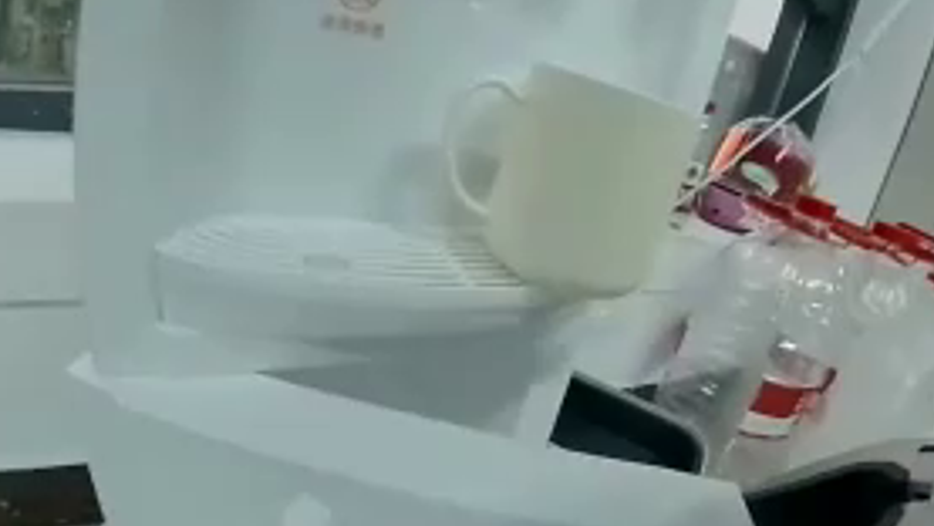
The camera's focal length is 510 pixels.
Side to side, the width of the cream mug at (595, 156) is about 10.9 centimetres.
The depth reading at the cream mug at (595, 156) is 19.8 centimetres.
